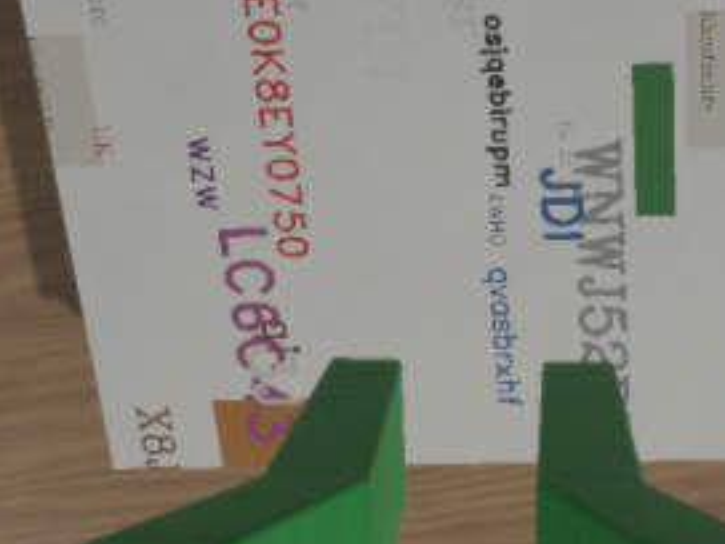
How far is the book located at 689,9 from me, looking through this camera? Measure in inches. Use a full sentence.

The book located at 689,9 has a depth from the camera of 8.5 in.

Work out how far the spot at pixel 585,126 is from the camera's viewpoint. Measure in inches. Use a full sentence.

From the lens, the spot at pixel 585,126 is about 9.0 in away.

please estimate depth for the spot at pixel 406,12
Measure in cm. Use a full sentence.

The spot at pixel 406,12 appears at a camera distance of 22.6 cm.

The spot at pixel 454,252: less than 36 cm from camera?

Yes

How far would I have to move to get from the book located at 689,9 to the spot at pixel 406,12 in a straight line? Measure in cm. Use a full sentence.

Taking depth into account, the book located at 689,9 and the spot at pixel 406,12 are 4.9 cm apart.

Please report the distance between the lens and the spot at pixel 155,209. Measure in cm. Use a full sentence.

The distance between the lens and the spot at pixel 155,209 is 25.1 cm.

